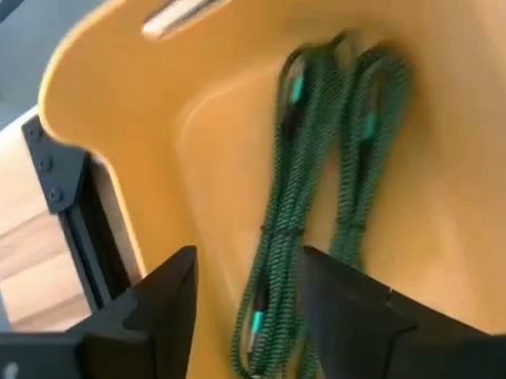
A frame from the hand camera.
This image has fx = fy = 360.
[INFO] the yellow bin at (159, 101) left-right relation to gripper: left
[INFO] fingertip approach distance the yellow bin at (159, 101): 0.091 meters
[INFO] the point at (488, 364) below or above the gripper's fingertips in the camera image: below
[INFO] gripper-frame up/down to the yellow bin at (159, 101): up 0.042 meters
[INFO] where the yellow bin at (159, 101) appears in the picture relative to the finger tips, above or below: above
